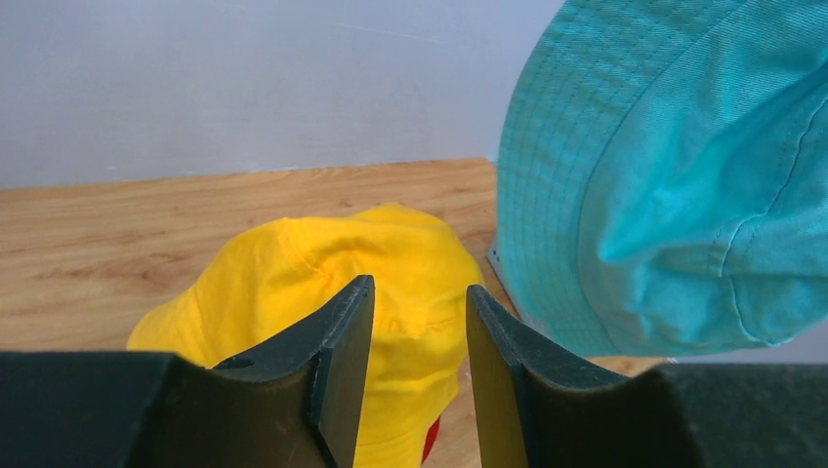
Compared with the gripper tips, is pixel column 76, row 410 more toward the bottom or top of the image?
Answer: Bottom.
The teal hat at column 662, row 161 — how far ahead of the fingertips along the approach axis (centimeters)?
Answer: 6.8 cm.
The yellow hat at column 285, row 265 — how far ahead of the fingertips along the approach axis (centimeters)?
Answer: 5.0 cm.
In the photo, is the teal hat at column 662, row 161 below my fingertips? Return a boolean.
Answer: False.
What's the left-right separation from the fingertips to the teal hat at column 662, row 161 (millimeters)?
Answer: Right by 108 mm.
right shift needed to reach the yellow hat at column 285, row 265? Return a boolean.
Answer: False
